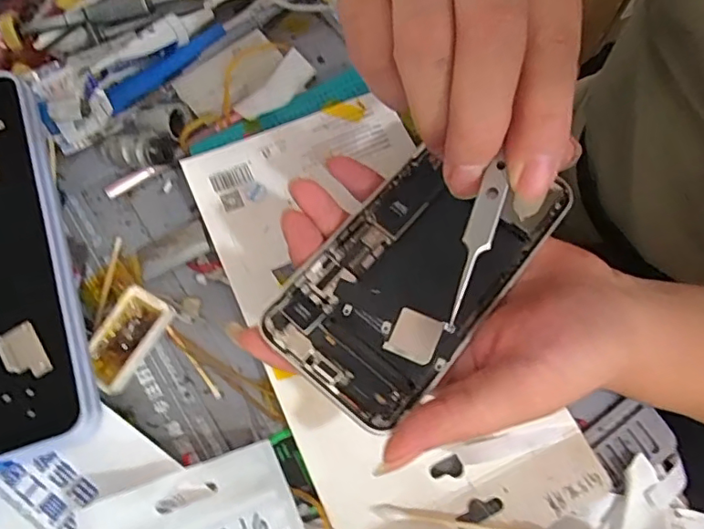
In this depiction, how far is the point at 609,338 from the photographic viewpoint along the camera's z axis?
20.6cm

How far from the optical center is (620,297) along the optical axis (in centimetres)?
22.5

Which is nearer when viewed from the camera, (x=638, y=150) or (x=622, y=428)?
(x=622, y=428)

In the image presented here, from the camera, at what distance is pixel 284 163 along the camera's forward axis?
292 mm

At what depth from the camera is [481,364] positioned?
0.699 ft

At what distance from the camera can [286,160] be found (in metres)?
0.292

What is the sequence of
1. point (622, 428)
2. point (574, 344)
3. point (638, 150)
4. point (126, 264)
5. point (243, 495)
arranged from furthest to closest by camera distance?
1. point (638, 150)
2. point (126, 264)
3. point (622, 428)
4. point (243, 495)
5. point (574, 344)

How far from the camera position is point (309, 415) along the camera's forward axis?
24.8cm

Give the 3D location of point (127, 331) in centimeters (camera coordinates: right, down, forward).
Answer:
(-10.9, 3.2, 26.2)

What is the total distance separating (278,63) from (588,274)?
203 millimetres

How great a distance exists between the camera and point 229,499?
225 mm

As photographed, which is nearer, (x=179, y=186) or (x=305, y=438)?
(x=305, y=438)

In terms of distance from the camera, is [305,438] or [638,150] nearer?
[305,438]

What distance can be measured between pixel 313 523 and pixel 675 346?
174 mm

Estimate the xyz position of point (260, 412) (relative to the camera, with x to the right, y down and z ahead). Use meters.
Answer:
(-0.044, 0.071, 0.260)

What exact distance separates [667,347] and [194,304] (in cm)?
21.9

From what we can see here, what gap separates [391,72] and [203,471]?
178 millimetres

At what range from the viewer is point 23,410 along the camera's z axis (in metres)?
0.232

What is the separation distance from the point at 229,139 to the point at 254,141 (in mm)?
15

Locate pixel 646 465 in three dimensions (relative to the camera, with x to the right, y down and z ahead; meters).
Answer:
(0.135, 0.092, 0.249)

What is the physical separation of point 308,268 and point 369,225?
0.034 meters

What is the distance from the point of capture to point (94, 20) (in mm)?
312

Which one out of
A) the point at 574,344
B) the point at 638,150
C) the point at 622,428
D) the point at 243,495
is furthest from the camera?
the point at 638,150
